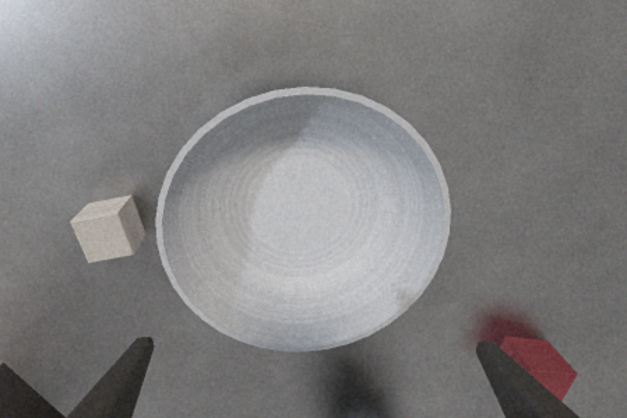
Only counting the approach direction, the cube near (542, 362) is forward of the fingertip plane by 11 centimeters.
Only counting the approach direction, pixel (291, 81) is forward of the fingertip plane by 13 centimeters.
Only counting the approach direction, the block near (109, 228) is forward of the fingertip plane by 10 centimeters.
